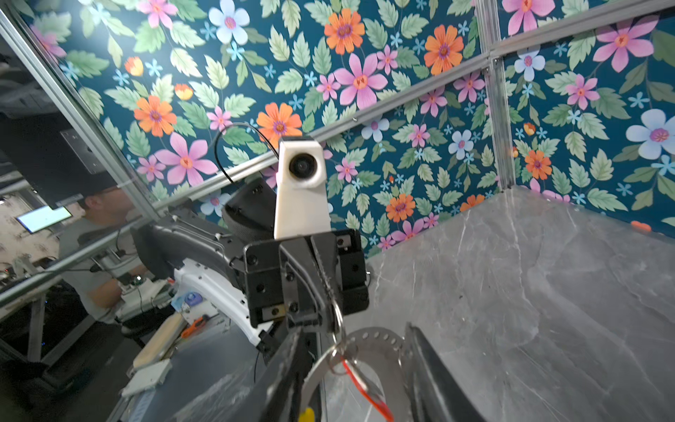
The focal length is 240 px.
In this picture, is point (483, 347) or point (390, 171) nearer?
point (483, 347)

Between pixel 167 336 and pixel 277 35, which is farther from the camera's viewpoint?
pixel 167 336

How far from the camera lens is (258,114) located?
0.625m

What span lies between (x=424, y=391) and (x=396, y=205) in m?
0.742

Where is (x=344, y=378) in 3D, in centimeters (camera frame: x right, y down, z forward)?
(-0.3, 4.7, 6.7)

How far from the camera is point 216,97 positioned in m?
0.593

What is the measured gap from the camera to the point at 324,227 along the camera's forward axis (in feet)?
0.718

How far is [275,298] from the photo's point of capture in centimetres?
19.1

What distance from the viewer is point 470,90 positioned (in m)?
0.727

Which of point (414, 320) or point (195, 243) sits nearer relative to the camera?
point (195, 243)

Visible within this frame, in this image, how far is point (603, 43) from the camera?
455 mm

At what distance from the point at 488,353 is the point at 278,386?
468 mm

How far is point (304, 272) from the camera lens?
150mm

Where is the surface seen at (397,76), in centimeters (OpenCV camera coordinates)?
(12.2, -33.6, 67.1)

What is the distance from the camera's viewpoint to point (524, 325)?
1.389 ft

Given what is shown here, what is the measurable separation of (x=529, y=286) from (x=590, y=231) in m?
0.211

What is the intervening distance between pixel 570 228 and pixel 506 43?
471mm
